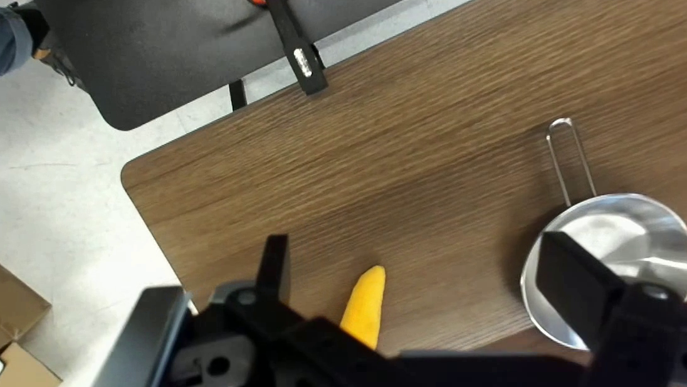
If I'm looking through this camera, how far away is the pan at (656, 234) (centimeters)? Digits only.
36.9
Along the viewing direction, how far away is the spot at (187, 144) (centimeters)? Digits only.
37.1
what's the real distance the pan at (656, 234) to the spot at (12, 162)
In centimeters, please. Digits only.
123.7
is the camera less than 20 centimetres away from the spot at (168, 12)
Nope
Distance from the spot at (168, 12) to the spot at (187, 144) (centimeters)? Digits only.
9.9
Estimate the distance between the camera and the spot at (12, 162). In centimeters, please. Digits only.
106.3
